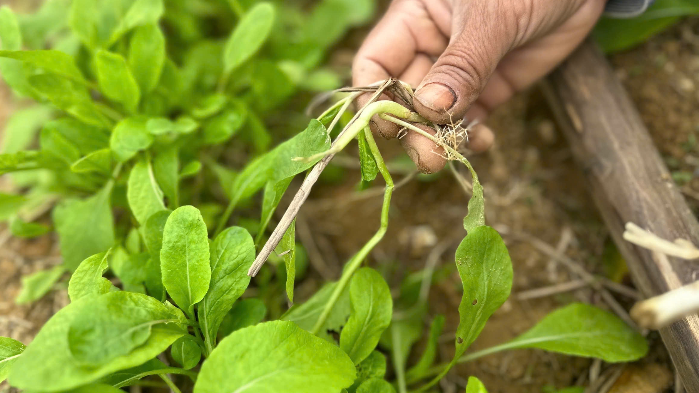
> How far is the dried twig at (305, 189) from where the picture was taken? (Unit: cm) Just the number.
38.8
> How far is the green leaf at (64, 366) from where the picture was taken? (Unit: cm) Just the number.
34.0
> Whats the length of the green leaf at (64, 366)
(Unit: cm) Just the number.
8.1
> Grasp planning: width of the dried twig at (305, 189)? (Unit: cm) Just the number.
0.5
